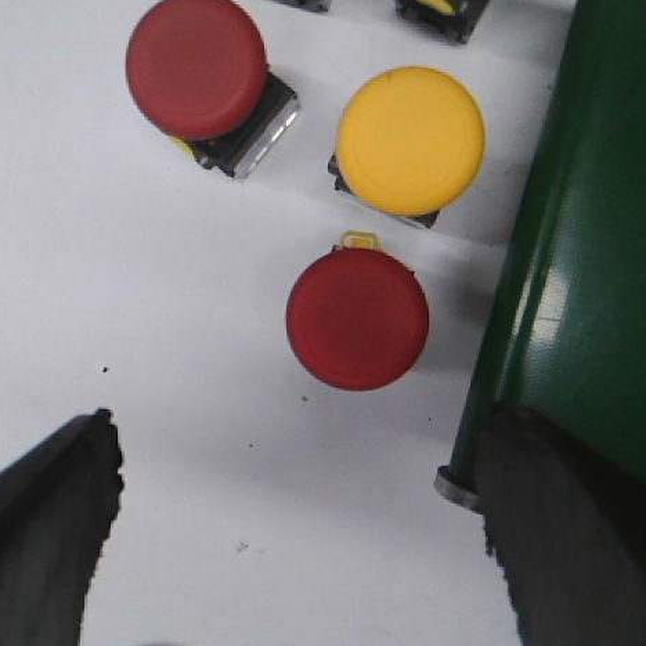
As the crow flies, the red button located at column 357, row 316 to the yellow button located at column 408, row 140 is 1.9 inches.
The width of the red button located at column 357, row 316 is 1.5 inches.
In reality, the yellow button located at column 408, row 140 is 1.5 inches wide.
